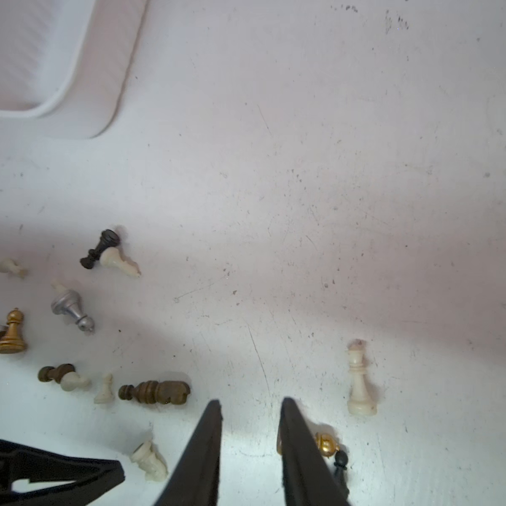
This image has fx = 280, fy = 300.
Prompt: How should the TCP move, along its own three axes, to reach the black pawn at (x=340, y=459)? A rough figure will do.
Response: 6 cm to the right, 12 cm down, 5 cm forward

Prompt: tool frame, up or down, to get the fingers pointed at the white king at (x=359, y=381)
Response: Down

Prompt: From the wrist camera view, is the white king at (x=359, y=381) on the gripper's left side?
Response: Nope

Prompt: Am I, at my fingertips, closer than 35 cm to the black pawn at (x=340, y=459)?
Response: Yep

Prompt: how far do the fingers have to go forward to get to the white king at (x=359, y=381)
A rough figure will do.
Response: 8 cm

